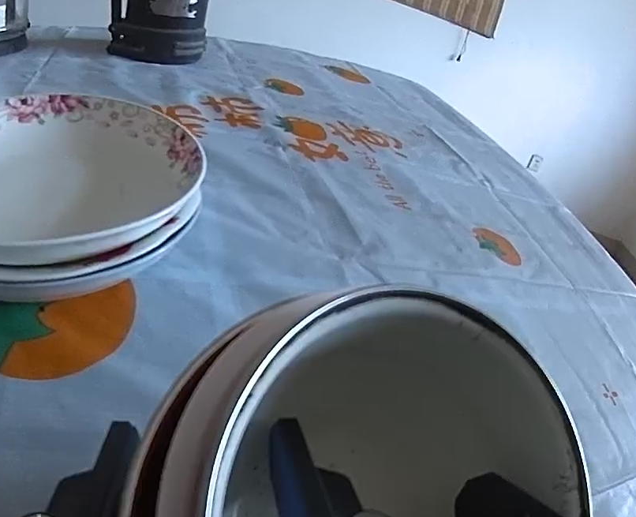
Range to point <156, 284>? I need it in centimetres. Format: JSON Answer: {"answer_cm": 23.9}
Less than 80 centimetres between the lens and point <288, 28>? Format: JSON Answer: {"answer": false}
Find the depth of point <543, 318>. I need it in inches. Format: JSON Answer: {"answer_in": 13.8}
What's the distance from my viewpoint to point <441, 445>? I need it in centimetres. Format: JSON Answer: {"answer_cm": 13.1}
